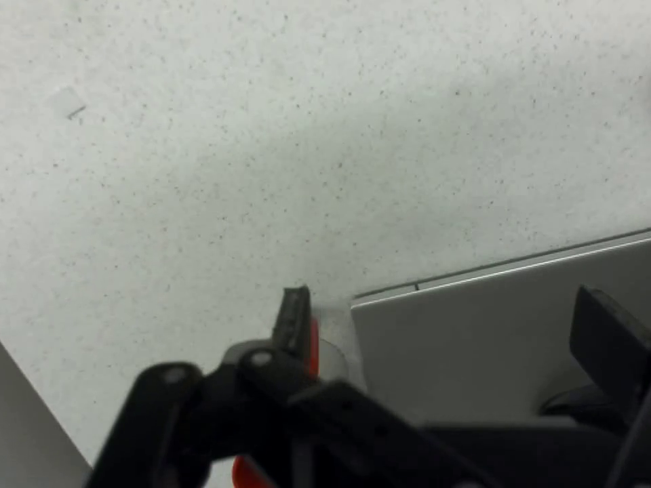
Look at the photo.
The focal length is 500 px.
is pixel (287, 71) behind pixel (352, 247) depth-wise
Write 1 for yes and 0 for no.
0
Is the gap between the camera and pixel (213, 235) smaller than 47 centimetres? Write 1 for yes and 0 for no.
1
depth from camera for pixel (151, 191)
Answer in centimeters. Just the number.
34
Looking at this photo, what's the depth of pixel (585, 89)? Answer in centimeters. Just the number.
32
From the camera, how far is pixel (153, 72)? Answer in centimeters. Just the number.
31
How far does the camera sit from pixel (451, 90)? Answer in centimeters. Just the number.
32
